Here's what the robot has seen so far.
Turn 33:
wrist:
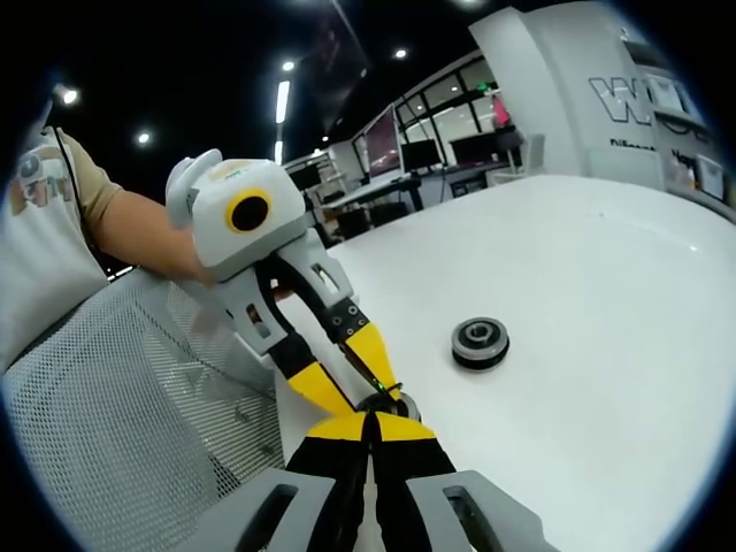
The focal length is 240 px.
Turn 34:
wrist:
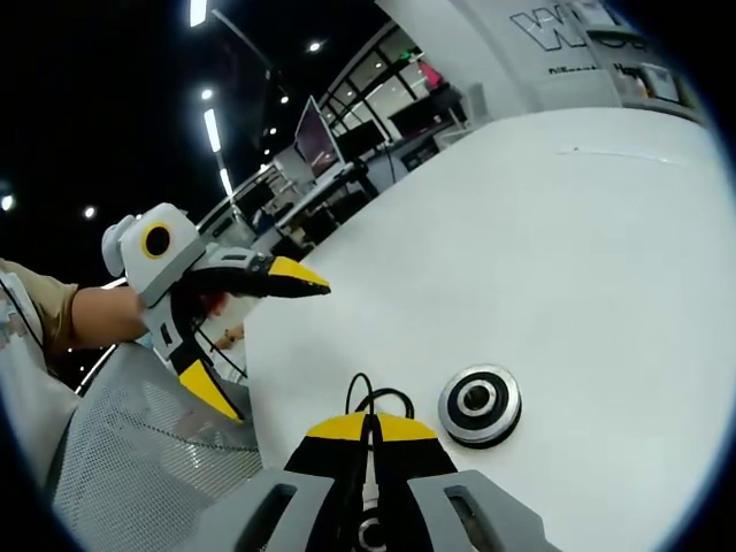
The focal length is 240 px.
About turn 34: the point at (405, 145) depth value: 1770 mm.
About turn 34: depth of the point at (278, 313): 392 mm.
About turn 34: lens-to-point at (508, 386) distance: 97 mm.
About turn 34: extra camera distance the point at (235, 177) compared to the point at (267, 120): 3298 mm.
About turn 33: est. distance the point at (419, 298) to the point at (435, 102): 4185 mm.
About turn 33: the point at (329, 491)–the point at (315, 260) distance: 137 mm.
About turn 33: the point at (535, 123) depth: 1348 mm.
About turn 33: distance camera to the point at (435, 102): 2960 mm.
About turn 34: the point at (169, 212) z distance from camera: 135 mm.
